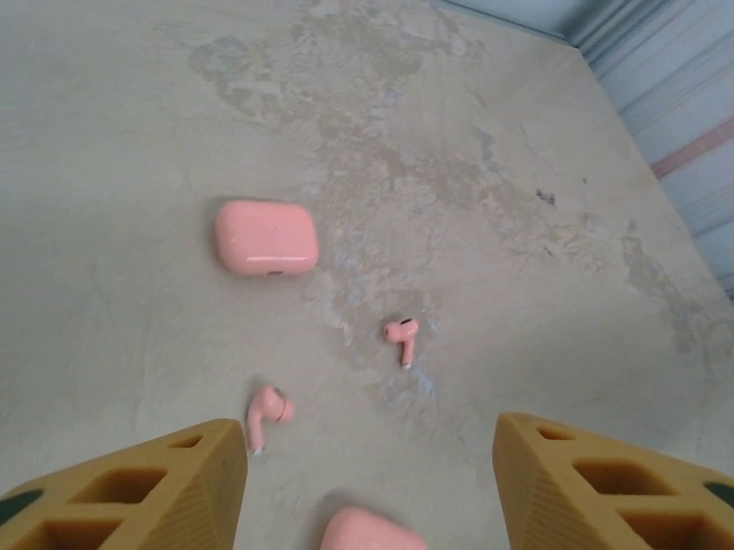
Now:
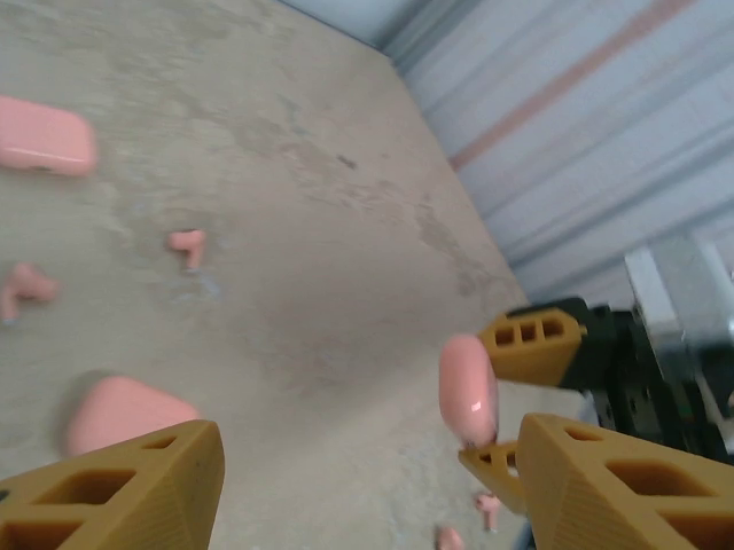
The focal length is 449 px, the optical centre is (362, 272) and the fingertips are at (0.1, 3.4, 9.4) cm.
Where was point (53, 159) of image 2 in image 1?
[284, 262]
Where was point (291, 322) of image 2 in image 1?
[503, 413]
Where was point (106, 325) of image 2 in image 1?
[335, 441]
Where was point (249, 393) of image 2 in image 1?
[467, 508]
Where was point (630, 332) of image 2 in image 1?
out of view
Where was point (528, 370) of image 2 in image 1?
out of view
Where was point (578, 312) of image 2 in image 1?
out of view
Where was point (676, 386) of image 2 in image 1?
out of view
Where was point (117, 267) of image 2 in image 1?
[341, 370]
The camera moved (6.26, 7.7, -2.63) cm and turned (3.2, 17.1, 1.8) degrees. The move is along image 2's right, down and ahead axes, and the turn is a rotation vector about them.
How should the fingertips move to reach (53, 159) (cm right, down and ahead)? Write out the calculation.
Same point in image 1: (284, 262)
Lens distortion: small
Without the rotation = (284, 262) rotated by (-3.2, -17.1, -1.8) degrees = (134, 293)
Disparity in y = 293 - 159 = 134 px
Pixels from centre = 293 - 272 = 21 px
Depth = (focal length · move down - pixels from centre · move ahead) / disparity = (449 · 7.7 - 21 · (-2.63)) / 134 = (3457.3 - (-55.23)) / 134 = 3512.53 / 134 = 26.2 cm
Right of the camera ≈ -18.3 cm
Down from the camera ≈ -6.7 cm
From the fingertips = (right, down, depth) - fingertips = (-18.3, -6.7, 26.2) - (0.1, 3.4, 9.4) = (-18.4, -10.1, 16.8) cm
If I closed now, would that point be between the fingertips? no
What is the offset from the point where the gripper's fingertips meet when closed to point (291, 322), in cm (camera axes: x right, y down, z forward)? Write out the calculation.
Same point in image 1: (503, 413)
Lens distortion: small
Without the rotation = (503, 413) rotated by (-3.2, -17.1, -1.8) degrees = (370, 431)
Disparity in y = 431 - 322 = 109 px
Pixels from centre = 431 - 272 = 159 px
Depth = (focal length · move down - pixels from centre · move ahead) / disparity = (449 · 7.7 - 159 · (-2.63)) / 109 = (3457.3 - (-418.17)) / 109 = 3875.47 / 109 = 35.6 cm
Right of the camera = (x - centre x) · depth / focal length = (291 - 362) · 35.6 / 449 = -5.6 cm
Down from the camera = (y - centre y) · depth / focal length = (322 - 272) · 35.6 / 449 = 4.0 cm
From the fingertips = (right, down, depth) - fingertips = (-5.6, 4.0, 35.6) - (0.1, 3.4, 9.4) = (-5.7, 0.6, 26.2) cm
If I closed now, would that point be between the fingertips? no
